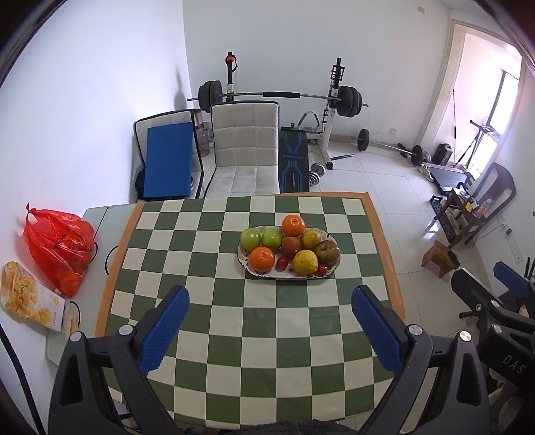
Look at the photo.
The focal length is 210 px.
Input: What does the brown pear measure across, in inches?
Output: 2.3in, roughly.
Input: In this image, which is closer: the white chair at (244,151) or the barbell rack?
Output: That would be the white chair.
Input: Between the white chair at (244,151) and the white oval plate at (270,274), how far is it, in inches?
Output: About 35.9in.
